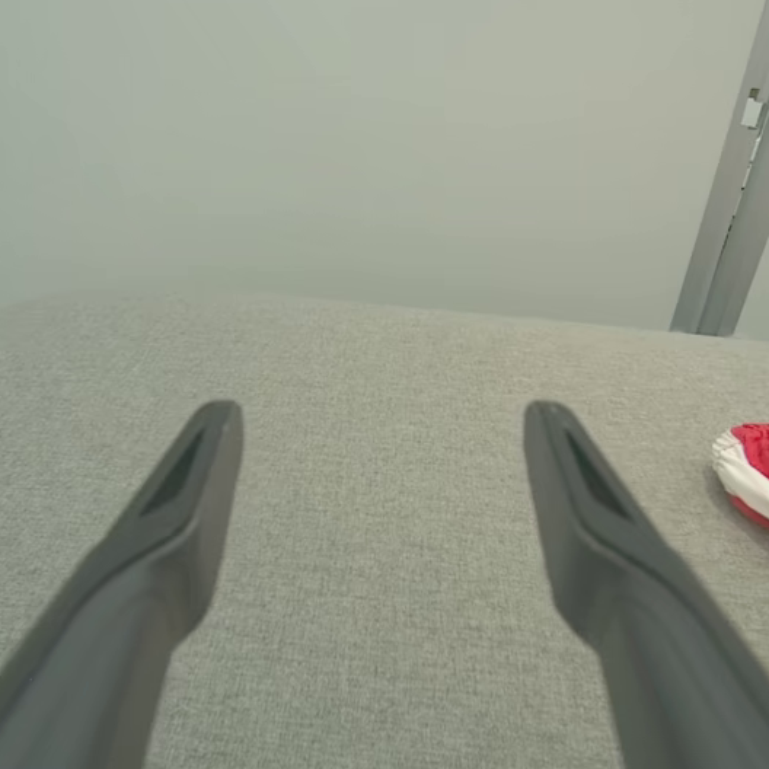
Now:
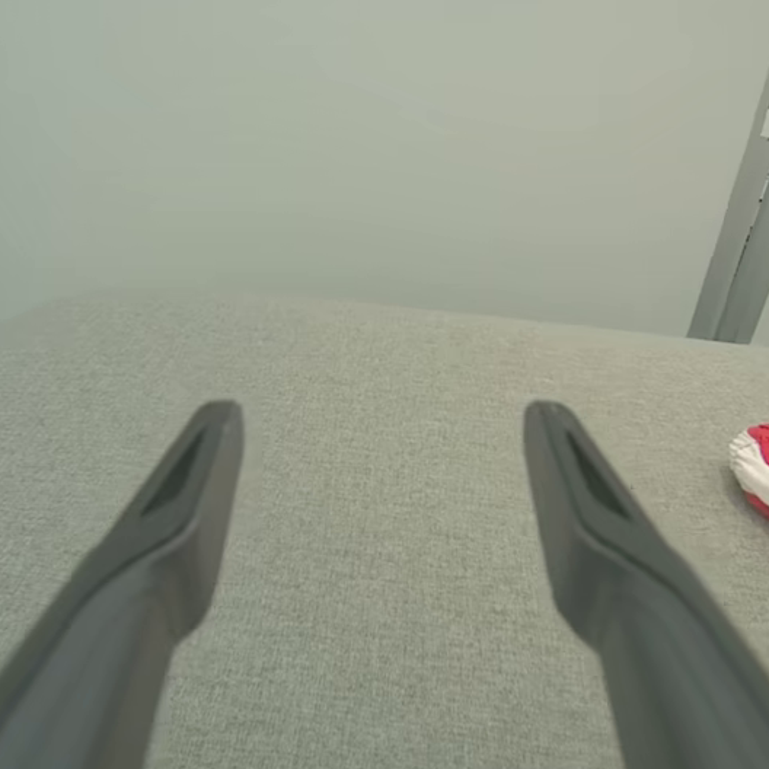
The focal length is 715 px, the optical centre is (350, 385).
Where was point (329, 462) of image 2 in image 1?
[299, 470]
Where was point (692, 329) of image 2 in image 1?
[674, 323]
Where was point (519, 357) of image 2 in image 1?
[497, 356]
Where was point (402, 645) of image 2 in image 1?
[373, 667]
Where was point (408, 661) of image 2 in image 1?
[379, 684]
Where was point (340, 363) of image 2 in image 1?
[312, 365]
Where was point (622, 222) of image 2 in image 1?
[603, 214]
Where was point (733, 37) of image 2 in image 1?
[712, 24]
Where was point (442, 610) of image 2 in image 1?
[414, 628]
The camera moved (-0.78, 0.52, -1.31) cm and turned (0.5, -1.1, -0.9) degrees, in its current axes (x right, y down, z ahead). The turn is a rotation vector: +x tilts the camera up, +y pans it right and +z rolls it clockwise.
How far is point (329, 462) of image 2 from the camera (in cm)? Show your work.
Match in image 1: (299, 470)
Lens distortion: small
Without the rotation = (299, 470) rotated by (-0.5, 1.1, 0.9) degrees = (311, 476)
Shift in x = 311 − 329 = -18 px
Pixels from centre = 311 − 350 = -39 px
Depth = (focal length × move right − pixels from centre × move ahead) / shift = (715 × (-0.78) − (-39) × (-1.31)) / (-18) = (-557.7 − 51.09) / (-18) = -608.79 / (-18) = 33.8 cm
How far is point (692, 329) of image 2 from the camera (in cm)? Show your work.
Match in image 1: (674, 323)
Lens distortion: small
Without the rotation = (674, 323) rotated by (-0.5, 1.1, 0.9) degrees = (691, 334)
Shift in y = 334 − 329 = 5 px, too small to triangulate
Depth ≈ 80.9 cm
